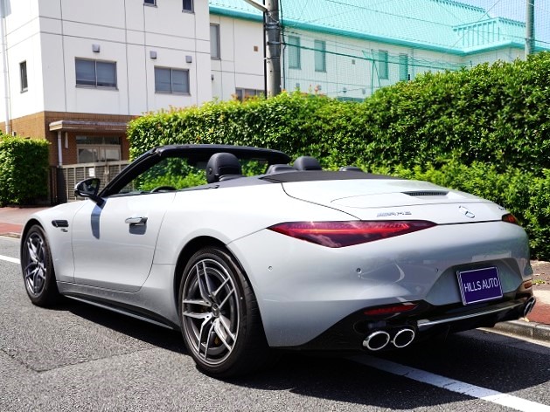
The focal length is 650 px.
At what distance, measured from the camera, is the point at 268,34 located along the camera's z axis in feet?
35.3

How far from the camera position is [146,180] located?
16.4ft

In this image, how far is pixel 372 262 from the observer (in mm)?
3252

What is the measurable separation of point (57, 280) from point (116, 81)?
2156 cm

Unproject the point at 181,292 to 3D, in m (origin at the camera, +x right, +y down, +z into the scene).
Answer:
(-0.58, 0.54, 4.02)

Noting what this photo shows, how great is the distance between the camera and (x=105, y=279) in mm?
4824

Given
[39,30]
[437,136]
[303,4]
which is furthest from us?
[39,30]

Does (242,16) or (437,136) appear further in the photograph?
(242,16)

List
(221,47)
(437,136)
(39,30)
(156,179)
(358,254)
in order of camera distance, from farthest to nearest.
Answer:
(221,47)
(39,30)
(437,136)
(156,179)
(358,254)

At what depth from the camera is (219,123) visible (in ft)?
42.4

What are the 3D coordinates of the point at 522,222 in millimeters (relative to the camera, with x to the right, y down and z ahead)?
(2842, 186, 7445)

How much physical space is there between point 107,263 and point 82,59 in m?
21.9

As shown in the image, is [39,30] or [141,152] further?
[39,30]

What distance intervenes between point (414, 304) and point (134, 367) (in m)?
1.86

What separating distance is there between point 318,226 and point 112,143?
2467cm

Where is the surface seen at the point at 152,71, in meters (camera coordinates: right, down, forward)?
(-5.02, -5.54, 26.58)

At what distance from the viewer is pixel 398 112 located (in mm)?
9133

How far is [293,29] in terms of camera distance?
40.7 feet

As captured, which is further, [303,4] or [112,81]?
[112,81]

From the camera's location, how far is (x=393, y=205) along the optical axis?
139 inches

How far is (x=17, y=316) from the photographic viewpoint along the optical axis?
5.56m

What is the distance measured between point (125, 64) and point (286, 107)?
16.4 m

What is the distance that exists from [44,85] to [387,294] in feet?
76.2
